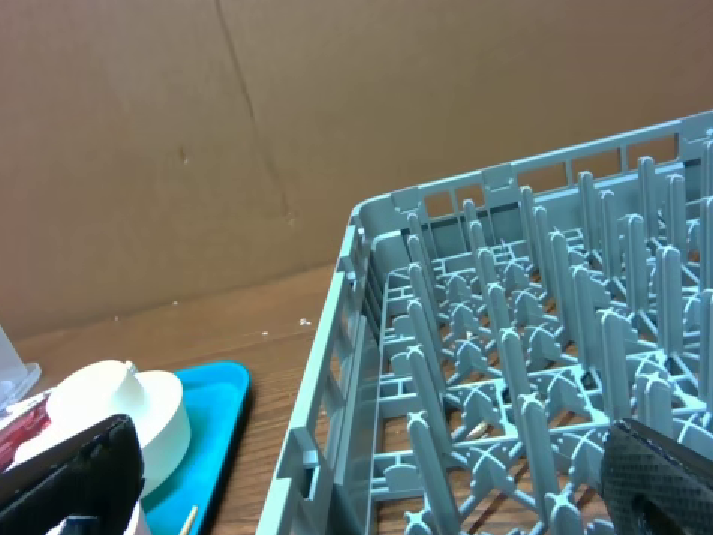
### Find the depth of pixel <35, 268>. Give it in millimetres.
702 mm.

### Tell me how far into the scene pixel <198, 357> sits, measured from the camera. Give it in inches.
Roughly 21.3 in from the viewpoint.

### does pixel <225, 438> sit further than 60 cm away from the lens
no

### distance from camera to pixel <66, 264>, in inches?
27.3 in from the camera.

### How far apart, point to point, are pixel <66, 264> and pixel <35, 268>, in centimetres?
5.0 cm or so.

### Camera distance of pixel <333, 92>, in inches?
Estimated at 22.1 in.

